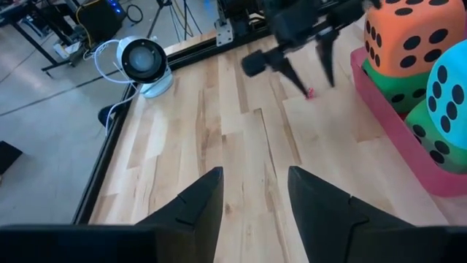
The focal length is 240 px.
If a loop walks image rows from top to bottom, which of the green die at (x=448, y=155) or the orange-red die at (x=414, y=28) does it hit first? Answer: the orange-red die
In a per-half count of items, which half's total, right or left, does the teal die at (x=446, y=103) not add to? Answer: left
